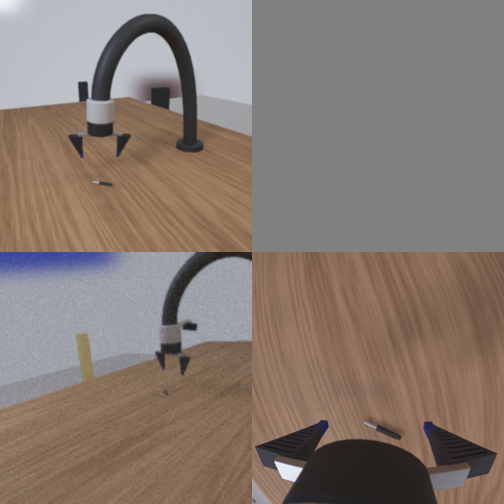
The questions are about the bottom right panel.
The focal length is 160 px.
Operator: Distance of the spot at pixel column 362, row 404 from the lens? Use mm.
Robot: Depth: 191 millimeters.
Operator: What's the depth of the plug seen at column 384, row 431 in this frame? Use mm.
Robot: The camera is 187 millimeters from the plug seen at column 384, row 431.
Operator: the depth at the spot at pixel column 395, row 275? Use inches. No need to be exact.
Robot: It's roughly 6 inches from the lens.
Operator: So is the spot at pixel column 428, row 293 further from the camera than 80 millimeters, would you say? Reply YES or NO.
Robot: YES.
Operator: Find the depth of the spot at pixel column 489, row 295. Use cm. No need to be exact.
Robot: Maybe 15 centimeters.
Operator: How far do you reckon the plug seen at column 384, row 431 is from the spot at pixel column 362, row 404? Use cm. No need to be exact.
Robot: approx 4 centimeters
